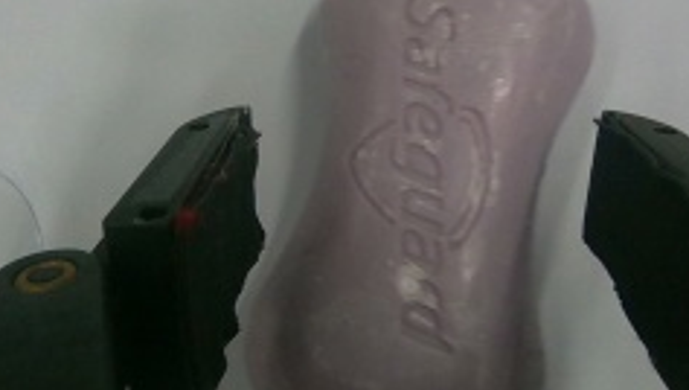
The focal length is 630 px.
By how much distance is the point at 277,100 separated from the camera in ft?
0.46

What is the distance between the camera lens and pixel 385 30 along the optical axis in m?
0.11

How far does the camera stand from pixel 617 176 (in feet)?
0.30

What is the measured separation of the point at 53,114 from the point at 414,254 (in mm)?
94

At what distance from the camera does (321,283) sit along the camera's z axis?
0.352 ft

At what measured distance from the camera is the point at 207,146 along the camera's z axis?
0.09 meters

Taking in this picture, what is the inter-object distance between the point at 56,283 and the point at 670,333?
7.3 centimetres

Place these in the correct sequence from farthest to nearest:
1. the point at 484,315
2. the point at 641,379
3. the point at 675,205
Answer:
the point at 641,379
the point at 484,315
the point at 675,205

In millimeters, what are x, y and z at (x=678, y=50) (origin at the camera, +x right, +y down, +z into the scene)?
(73, -31, 133)

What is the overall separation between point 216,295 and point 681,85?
0.11 meters

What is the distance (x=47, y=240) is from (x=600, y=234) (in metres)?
0.12

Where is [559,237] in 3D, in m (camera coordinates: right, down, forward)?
(0.045, 0.009, 0.132)

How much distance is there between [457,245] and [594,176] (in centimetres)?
2.4

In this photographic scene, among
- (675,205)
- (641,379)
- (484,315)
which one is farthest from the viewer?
(641,379)

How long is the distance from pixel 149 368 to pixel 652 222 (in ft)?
0.22

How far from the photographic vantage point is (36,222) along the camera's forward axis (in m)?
0.14

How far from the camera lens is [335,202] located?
0.11 meters

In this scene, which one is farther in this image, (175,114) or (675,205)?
(175,114)

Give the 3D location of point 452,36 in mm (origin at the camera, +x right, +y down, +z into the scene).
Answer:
(19, -27, 106)

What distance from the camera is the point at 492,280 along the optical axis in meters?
0.10

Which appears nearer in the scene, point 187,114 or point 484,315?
point 484,315

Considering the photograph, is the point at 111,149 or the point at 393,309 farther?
the point at 111,149

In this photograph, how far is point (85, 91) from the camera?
0.15 m
